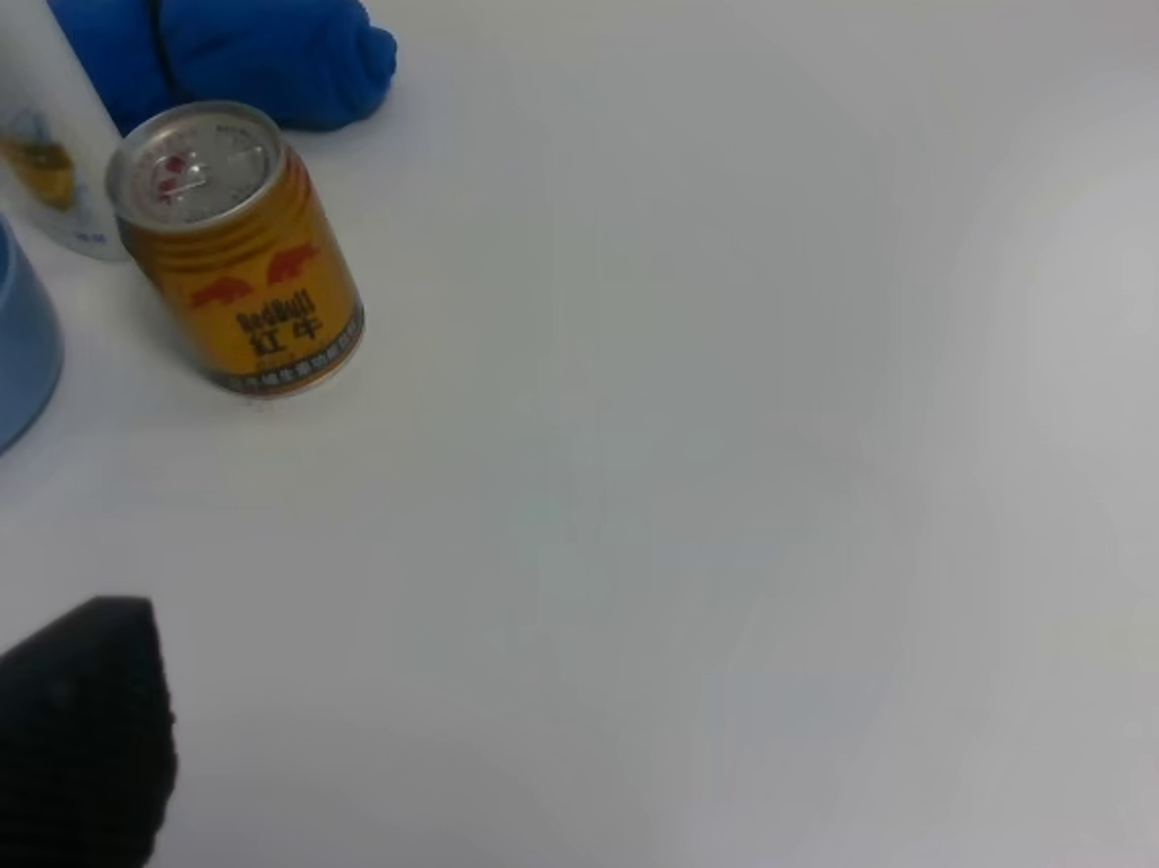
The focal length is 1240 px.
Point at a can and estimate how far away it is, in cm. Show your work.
Location: (238, 249)
Edge pixels: (167, 110), (304, 385)
Apparent span = √((304 − 167)² + (385 − 110)²) = 307 px
True span ≈ 10.8 cm
Distance = focal length × true span / apparent span = 1240 × 10.8 / 307 = 43.6 cm
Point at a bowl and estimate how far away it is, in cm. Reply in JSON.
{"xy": [21, 350], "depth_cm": 45.1}
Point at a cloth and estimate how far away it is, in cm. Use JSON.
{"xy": [234, 43], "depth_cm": 51.5}
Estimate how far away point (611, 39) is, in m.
0.595
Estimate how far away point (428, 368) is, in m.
0.477
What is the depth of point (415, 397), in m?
0.469
